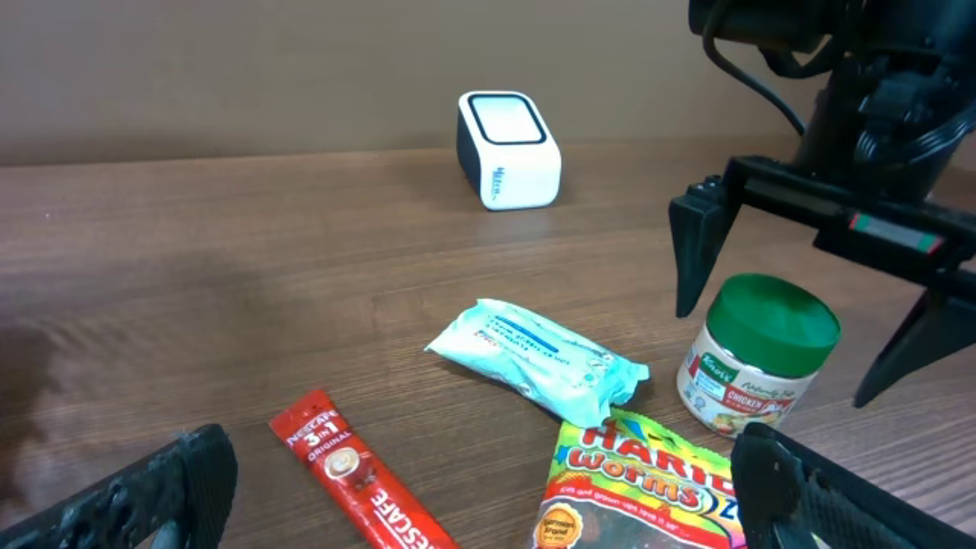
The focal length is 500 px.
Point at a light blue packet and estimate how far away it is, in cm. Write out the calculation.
Pixel: (513, 345)
Edges: (453, 321), (626, 402)
Apparent size = √((626 - 453)² + (402 - 321)²) = 191 px
Physical size ≈ 12.2 cm
Depth = focal length × physical size / apparent size = 500 × 12.2 / 191 = 31.9 cm
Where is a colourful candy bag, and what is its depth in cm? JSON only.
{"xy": [638, 488], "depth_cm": 24.4}
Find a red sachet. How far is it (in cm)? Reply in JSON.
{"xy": [385, 510], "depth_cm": 24.1}
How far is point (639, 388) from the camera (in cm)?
33.7
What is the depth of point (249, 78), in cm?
52.2
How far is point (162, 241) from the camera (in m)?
0.42
